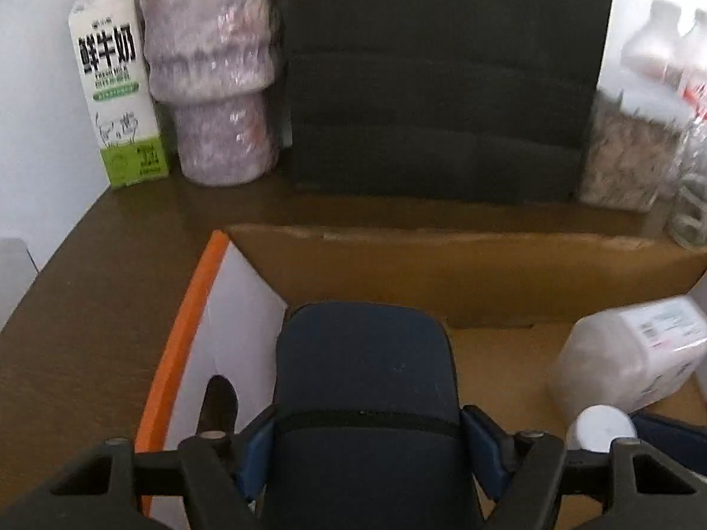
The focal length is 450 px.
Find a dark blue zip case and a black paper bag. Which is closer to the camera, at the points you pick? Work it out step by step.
Dark blue zip case: at (366, 371), depth ≈ 14.3 cm
Black paper bag: at (449, 55), depth ≈ 30.6 cm
Depths: 14.3 < 30.6
Closer: dark blue zip case
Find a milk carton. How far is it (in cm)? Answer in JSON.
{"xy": [116, 97], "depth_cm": 34.6}
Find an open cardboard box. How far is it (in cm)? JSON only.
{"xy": [467, 258], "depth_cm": 24.7}
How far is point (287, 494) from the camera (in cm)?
11.0
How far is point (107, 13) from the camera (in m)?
0.287
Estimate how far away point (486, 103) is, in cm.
32.9
